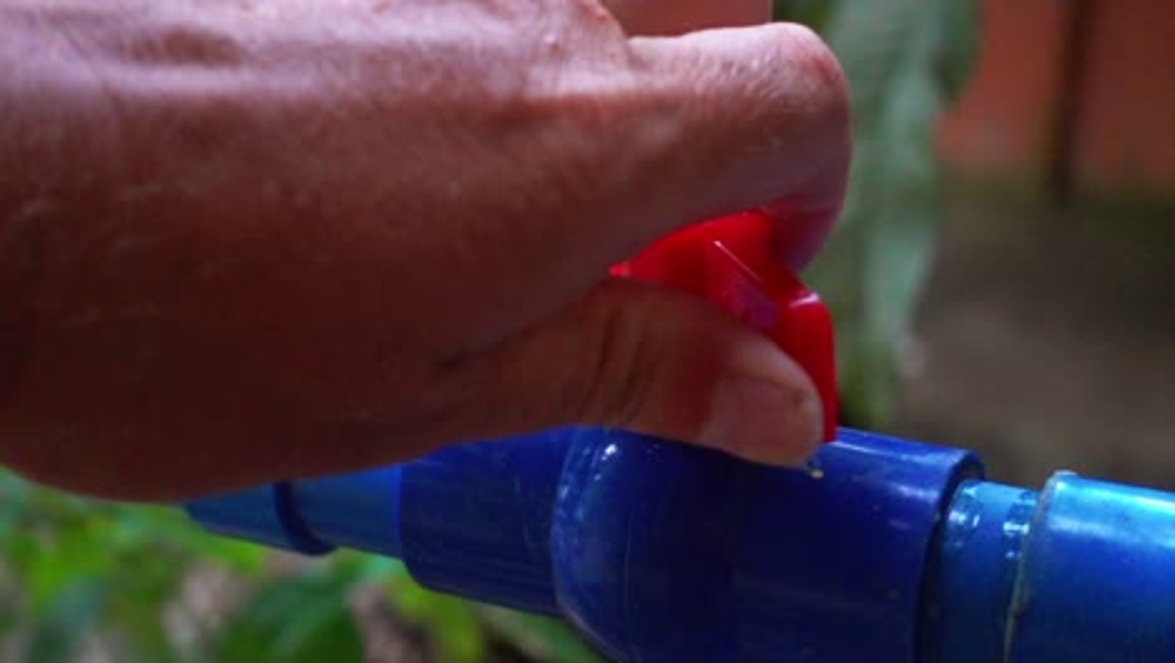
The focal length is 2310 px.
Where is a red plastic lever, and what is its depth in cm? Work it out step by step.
Pixel: (749, 292)
Edges: (676, 232), (834, 362)
Size in pixels = sqrt((834 - 676)^2 + (362 - 232)^2) = 205 px
True size ≈ 2.7 cm
Distance from the camera = focal length * true size / size in pixels = 2310 * 2.7 / 205 = 30.4 cm
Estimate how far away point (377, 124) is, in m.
0.273
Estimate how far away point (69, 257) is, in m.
0.267
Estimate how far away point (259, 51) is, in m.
0.276
